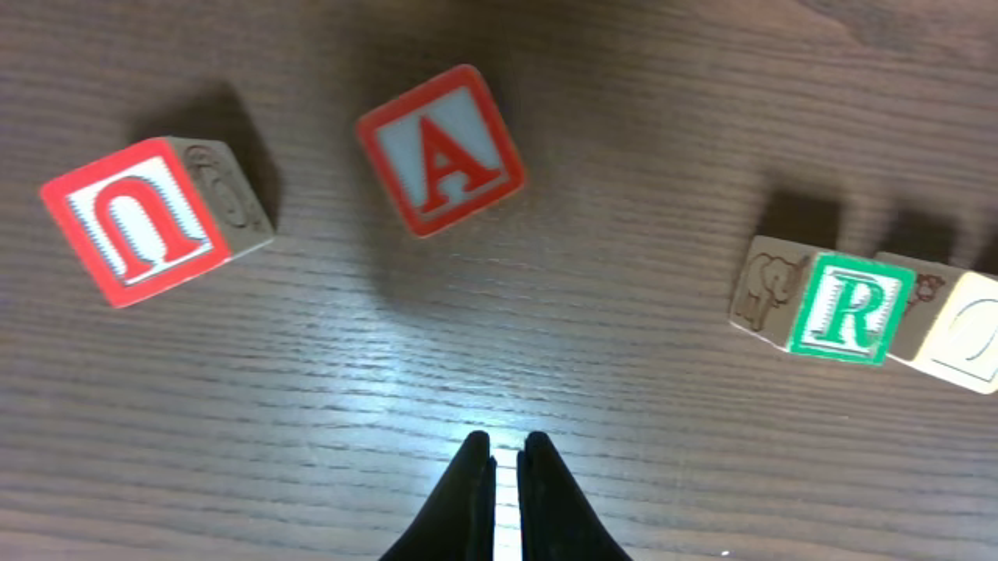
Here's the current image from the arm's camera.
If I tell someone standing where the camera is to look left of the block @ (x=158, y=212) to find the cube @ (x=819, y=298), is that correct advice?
no
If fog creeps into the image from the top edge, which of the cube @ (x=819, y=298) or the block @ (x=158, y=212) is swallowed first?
the block
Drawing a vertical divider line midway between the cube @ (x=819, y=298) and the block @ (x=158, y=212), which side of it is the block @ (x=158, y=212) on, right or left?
left
